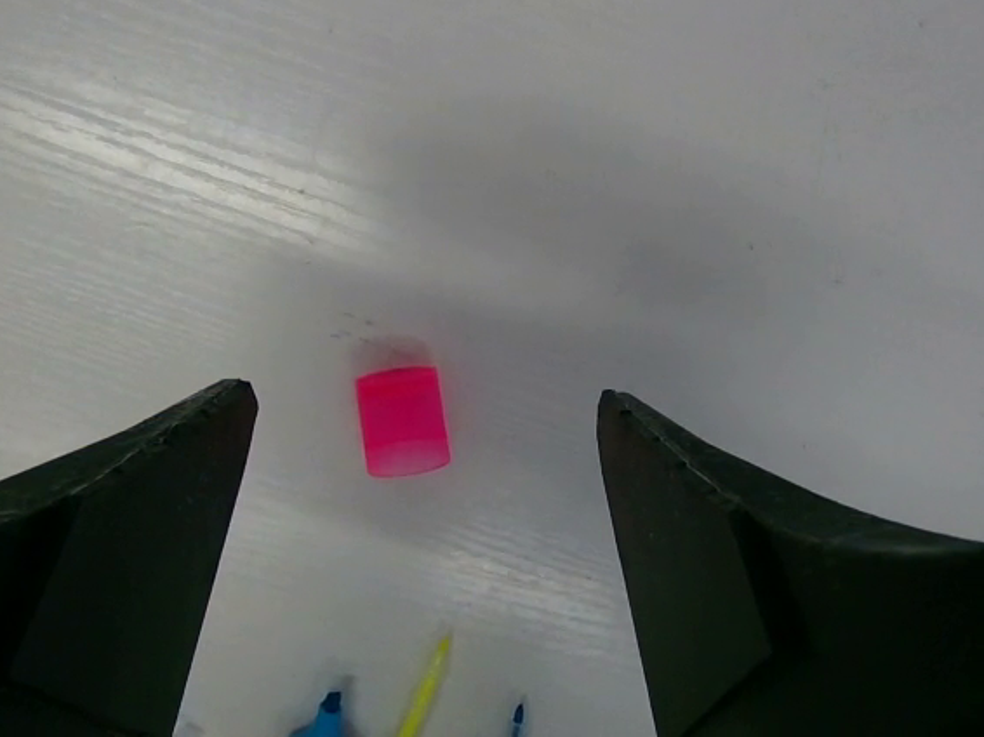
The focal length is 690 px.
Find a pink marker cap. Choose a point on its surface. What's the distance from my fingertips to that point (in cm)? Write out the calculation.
Where the fingertips would meet: pixel (420, 402), depth ≈ 14.9 cm
Pink marker cap: pixel (404, 428), depth ≈ 21.2 cm
Ahead = object depth − fingertip depth = 21.2 − 14.9 = 6.3 cm
Right of the fingertips ≈ -0.8 cm
Down from the fingertips ≈ 1.5 cm
Total distance = √(ahead² + right² + down²) = √(6.3² + (-0.8)² + 1.5²) = 6.5 cm
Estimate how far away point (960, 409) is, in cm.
23.6
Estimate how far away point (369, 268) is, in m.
0.21
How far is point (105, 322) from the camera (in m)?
0.21
